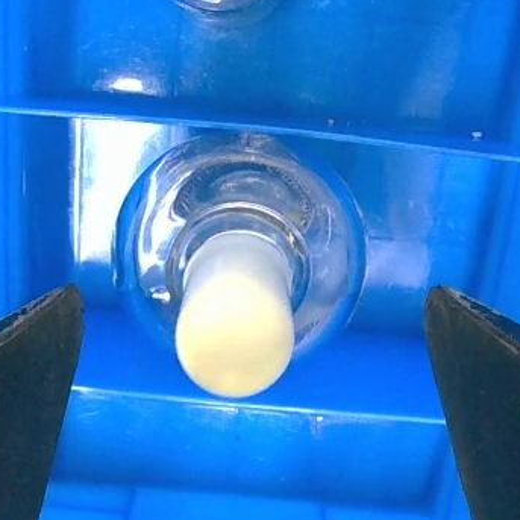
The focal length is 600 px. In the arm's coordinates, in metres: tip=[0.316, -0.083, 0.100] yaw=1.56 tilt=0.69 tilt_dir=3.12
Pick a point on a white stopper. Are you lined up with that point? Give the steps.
White stopper: pixel (235, 328)
Where the gripper would land if lowered straight down: (252, 297)
Gap right in the image ≈ -0.004 m
Gap up in the image ≈ 0.001 m
Image right, in the arm's axes = (cos(yaw), sin(yaw)) = (cos(1.56), sin(1.56)) = (0.011, 1.000)
Image up, in the arm's axes = (-sin(yaw), cos(yaw)) = (-1.000, 0.011)
Move = gap right × image right + gap up × image up = -0.004 × (0.011, 1.000) + 0.001 × (-1.000, 0.011) = (-0.001, -0.004) m
Goal = tip + move = (0.316, -0.083) + (-0.001, -0.004) = (0.315, -0.087) m
Distance to move = √((-0.001)² + (-0.004)²) = 0.004 m
Lined up (within 0.02 m)? 0.004 < 0.02, so yes
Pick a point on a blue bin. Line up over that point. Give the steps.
Blue bin: pixel (484, 43)
Where the gripper would land if lowered straight down: (252, 297)
Gap right in the image ≈ 0.082 m
Gap up in the image ≈ 0.070 m
Image right, in the arm's axes = (cos(yaw), sin(yaw)) = (cos(1.56), sin(1.56)) = (0.011, 1.000)
Image up, in the arm's axes = (-sin(yaw), cos(yaw)) = (-1.000, 0.011)
Move = gap right × image right + gap up × image up = 0.082 × (0.011, 1.000) + 0.070 × (-1.000, 0.011) = (-0.069, 0.083) m
Goal = tip + move = (0.316, -0.083) + (-0.069, 0.083) = (0.247, 0.000) m
Distance to move = √((-0.069)² + 0.083²) = 0.108 m
Lined up already (within 0.02 m)? 0.108 ≥ 0.02, so no
